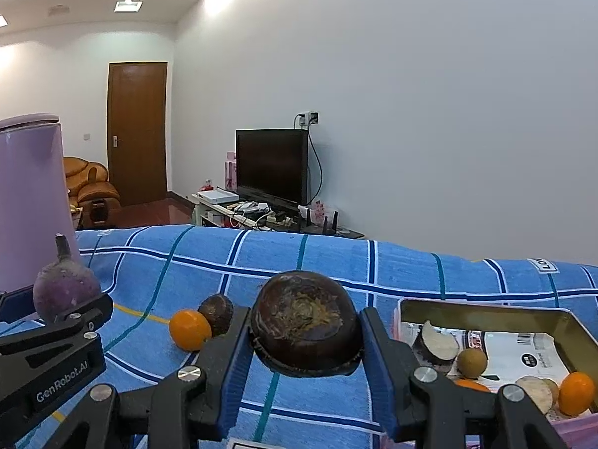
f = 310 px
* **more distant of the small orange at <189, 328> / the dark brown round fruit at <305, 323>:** the small orange
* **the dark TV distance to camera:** 75.3 inches
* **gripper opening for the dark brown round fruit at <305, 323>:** 1.6 inches
